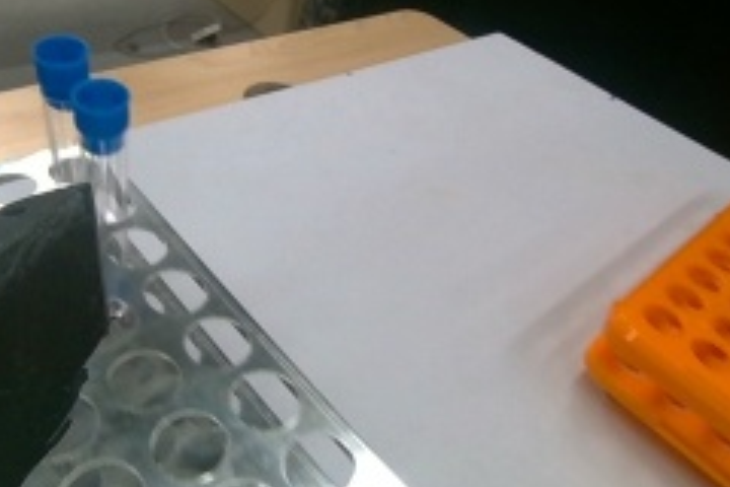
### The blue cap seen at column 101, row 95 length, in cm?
around 2.1 centimetres

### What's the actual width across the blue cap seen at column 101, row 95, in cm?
around 1.5 centimetres

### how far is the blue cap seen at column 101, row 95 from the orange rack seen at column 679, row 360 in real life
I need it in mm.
around 232 millimetres

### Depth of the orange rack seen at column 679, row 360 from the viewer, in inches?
around 10.2 inches

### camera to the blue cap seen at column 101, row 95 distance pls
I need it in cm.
around 19.3 centimetres

